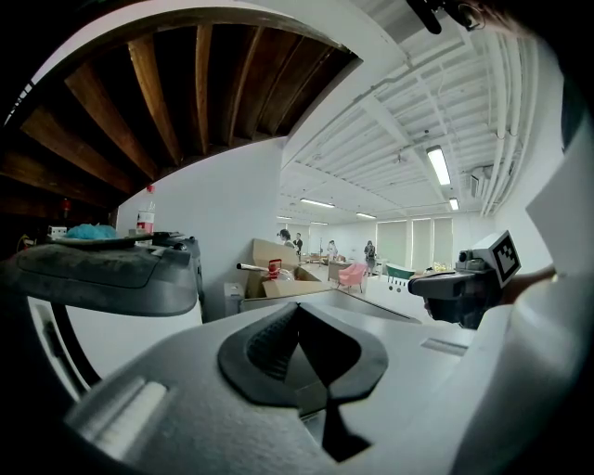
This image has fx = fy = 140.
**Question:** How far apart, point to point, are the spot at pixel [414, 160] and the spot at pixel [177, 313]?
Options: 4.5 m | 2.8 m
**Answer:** 2.8 m

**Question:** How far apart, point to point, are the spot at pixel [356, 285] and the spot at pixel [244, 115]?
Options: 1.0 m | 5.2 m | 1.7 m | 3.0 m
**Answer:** 5.2 m

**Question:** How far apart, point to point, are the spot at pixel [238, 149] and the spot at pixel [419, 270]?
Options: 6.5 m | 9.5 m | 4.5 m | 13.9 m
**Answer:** 6.5 m

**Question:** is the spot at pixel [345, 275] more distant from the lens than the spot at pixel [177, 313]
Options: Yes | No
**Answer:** Yes

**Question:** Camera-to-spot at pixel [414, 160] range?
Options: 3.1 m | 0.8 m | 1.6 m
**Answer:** 1.6 m

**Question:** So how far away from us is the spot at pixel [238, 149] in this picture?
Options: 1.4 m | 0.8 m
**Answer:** 1.4 m

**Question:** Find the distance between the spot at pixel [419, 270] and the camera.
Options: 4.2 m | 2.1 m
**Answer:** 4.2 m

